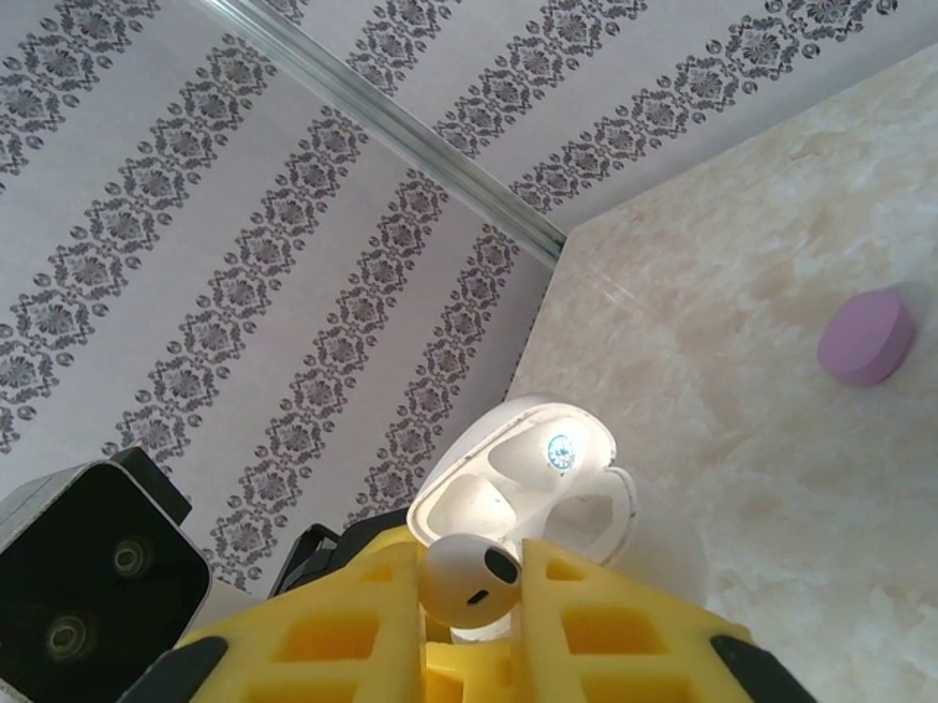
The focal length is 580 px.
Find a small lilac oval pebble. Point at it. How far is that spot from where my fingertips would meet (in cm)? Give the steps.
Where the fingertips would meet: pixel (473, 575), depth ≈ 9.3 cm
Small lilac oval pebble: pixel (865, 343), depth ≈ 34.4 cm
Ahead = object depth − fingertip depth = 34.4 − 9.3 = 25.1 cm
Right of the fingertips ≈ 23.8 cm
Down from the fingertips ≈ -4.4 cm
Straight-line distance = √(ahead² + right² + down²) = √(25.1² + 23.8² + (-4.4)²) = 34.9 cm
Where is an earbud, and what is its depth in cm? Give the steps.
Location: (471, 577)
Edge pixels: (469, 535), (469, 629)
Size in pixels = 629 − 535 = 94 px
Actual size ≈ 1.3 cm
Distance from the camera = focal length × actual size / size in pixels = 580 × 1.3 / 94 = 8.0 cm
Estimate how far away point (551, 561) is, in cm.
8.3
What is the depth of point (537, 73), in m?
0.64
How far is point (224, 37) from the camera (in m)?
0.70
